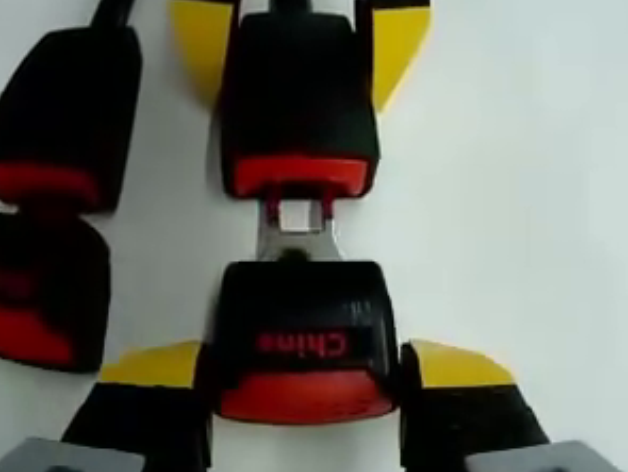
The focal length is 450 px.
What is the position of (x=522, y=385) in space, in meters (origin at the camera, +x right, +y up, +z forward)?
(0.071, -0.054, 0.137)

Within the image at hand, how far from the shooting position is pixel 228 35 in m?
0.131

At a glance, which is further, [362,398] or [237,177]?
[237,177]

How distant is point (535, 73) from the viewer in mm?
192

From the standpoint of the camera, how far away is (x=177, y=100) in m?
0.166

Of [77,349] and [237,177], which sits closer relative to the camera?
[77,349]

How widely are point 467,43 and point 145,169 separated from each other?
156 mm

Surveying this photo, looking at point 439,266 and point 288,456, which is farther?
point 439,266

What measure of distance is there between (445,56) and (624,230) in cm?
11.4

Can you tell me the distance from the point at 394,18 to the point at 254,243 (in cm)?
8.7

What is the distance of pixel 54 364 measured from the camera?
0.364 feet

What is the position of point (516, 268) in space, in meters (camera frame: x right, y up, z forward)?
(0.073, -0.014, 0.153)

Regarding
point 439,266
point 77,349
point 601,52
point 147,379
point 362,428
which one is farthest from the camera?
point 601,52

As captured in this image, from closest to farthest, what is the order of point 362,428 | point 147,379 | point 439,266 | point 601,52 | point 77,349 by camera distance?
point 147,379 → point 77,349 → point 362,428 → point 439,266 → point 601,52

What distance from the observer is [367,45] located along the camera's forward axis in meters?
0.142

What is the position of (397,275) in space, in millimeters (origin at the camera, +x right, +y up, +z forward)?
(28, -13, 149)

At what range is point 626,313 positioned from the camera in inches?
5.91

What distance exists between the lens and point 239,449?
4.86 inches

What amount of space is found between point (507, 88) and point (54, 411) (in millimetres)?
221

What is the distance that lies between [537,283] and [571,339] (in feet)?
0.084

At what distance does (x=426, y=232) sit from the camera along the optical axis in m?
0.155

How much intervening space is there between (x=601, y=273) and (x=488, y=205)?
58 millimetres

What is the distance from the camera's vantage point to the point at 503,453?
0.212 ft
